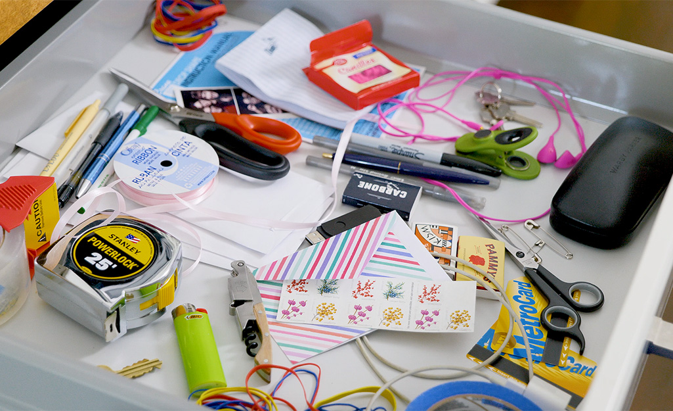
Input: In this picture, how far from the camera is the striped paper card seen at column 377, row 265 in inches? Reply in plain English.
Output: Measured from the camera, the striped paper card seen at column 377, row 265 is 24.8 inches away.
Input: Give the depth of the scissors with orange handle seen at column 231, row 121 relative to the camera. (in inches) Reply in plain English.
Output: Looking through the camera, the scissors with orange handle seen at column 231, row 121 is about 28.5 inches away.
